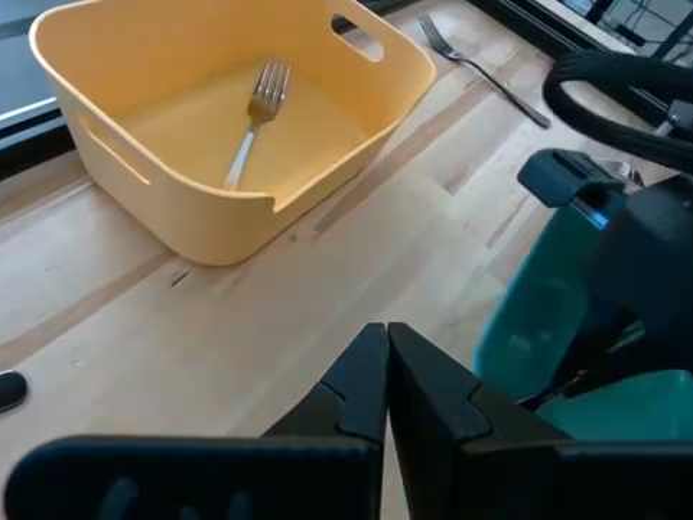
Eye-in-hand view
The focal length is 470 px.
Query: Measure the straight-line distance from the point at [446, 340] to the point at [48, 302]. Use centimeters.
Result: 21.2 centimeters
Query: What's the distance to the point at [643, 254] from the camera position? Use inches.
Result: 6.0 inches
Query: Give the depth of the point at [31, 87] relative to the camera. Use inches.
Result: 60.5 inches
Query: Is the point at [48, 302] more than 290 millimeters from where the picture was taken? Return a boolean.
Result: False
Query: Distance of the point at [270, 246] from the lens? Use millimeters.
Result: 279 millimeters
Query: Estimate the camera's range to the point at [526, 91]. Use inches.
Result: 19.5 inches
